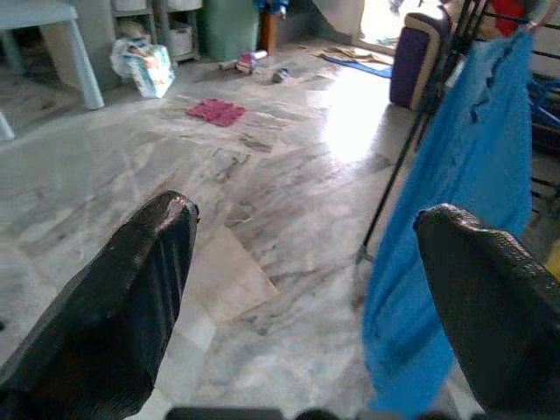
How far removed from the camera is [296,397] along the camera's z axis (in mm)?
764

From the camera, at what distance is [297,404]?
0.754 metres

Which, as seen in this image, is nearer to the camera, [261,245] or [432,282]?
[432,282]

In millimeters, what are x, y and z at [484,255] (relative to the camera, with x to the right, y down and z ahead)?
(41, 9, 71)

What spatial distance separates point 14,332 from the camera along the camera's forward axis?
0.805m

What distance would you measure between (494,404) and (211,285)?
3.030 feet

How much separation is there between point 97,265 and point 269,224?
3.569 feet

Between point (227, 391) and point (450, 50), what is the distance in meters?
0.965

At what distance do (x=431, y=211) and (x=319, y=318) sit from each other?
0.863 m

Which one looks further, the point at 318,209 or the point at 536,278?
the point at 318,209

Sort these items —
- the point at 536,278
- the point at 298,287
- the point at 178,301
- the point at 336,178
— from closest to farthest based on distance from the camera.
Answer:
1. the point at 536,278
2. the point at 178,301
3. the point at 298,287
4. the point at 336,178

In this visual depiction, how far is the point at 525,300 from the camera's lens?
6.1cm

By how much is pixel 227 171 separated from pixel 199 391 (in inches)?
31.24

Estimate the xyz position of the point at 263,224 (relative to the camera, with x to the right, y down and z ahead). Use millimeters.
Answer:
(-54, 52, 1150)

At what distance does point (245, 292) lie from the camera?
944mm

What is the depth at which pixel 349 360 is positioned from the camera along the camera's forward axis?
83.7cm

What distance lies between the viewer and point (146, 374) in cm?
7.0

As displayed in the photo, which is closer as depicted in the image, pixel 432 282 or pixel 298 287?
pixel 432 282

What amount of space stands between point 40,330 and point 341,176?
1.367 meters

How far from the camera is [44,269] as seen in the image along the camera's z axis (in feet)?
3.061

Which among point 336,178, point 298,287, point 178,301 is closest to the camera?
point 178,301

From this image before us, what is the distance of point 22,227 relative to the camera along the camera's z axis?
1030mm

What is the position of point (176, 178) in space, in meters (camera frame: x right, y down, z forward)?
(-0.375, -0.106, 1.282)
